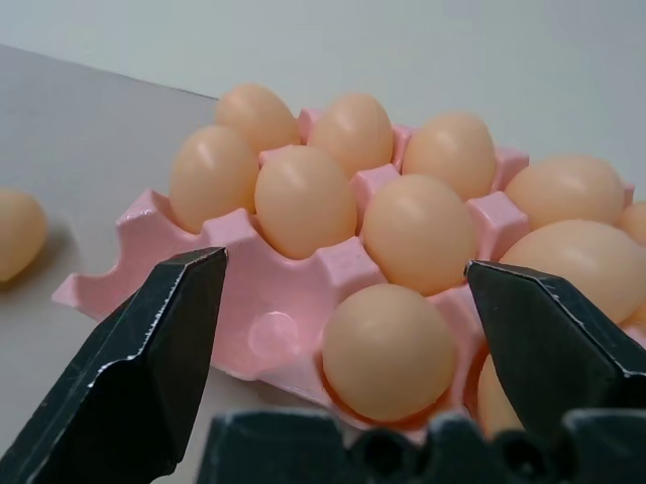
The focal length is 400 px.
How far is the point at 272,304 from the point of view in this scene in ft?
0.50

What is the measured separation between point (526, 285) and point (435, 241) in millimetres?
60

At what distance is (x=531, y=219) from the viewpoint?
0.15m

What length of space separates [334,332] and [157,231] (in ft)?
0.29

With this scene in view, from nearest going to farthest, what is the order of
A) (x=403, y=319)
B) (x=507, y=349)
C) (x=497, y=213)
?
(x=507, y=349), (x=403, y=319), (x=497, y=213)

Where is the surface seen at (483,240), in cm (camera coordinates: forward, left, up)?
(14.8, -6.3, 0.0)

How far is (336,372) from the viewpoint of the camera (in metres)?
0.12

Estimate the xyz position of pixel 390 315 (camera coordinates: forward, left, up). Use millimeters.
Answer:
(111, -21, -21)

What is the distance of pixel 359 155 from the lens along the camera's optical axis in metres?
0.18

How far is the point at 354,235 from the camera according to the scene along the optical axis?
0.16 meters

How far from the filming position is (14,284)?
17.3 cm

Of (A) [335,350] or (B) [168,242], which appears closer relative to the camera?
(A) [335,350]

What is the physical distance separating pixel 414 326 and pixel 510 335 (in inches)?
1.19

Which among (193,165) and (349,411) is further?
(193,165)

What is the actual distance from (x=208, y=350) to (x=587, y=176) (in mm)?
155

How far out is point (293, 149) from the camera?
0.16 metres

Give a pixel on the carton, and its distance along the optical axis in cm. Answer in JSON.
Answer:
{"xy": [264, 338], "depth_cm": 14.5}

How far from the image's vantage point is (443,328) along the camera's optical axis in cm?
11.3

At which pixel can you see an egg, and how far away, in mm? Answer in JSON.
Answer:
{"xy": [389, 350], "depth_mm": 106}
